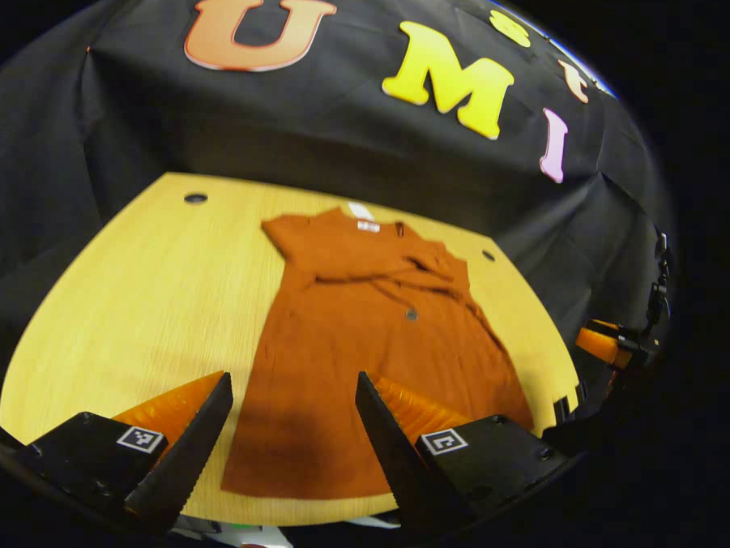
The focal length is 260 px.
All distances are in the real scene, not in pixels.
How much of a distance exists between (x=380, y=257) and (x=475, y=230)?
51.7 cm

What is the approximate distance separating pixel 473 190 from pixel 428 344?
0.540 m

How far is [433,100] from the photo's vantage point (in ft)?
1.482

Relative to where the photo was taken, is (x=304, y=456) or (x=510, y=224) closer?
(x=304, y=456)

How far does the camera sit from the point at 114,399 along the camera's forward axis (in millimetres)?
130

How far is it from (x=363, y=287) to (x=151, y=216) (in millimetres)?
421

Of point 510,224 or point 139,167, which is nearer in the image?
point 139,167

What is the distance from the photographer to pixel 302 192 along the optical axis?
60.4cm

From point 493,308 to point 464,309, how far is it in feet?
0.400

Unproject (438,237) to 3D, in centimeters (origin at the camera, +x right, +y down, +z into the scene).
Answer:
(20.7, -11.2, 69.1)

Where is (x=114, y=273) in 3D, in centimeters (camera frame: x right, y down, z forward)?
(-34.3, -0.1, 23.5)

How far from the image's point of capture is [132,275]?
249 mm

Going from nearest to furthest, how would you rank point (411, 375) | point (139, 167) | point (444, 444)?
point (444, 444)
point (411, 375)
point (139, 167)

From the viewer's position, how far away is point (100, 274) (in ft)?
0.728

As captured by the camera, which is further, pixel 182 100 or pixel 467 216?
pixel 467 216

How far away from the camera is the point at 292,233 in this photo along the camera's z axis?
41.9 centimetres

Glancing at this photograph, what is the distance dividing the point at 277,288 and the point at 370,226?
29.3 cm

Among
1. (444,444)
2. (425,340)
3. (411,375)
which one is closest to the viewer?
(444,444)

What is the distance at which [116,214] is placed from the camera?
443 millimetres

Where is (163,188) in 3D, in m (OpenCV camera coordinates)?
(-0.447, -0.232, 0.430)

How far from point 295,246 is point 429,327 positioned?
254mm

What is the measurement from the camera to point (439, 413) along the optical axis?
0.330ft

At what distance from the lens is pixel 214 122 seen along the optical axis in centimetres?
38.9
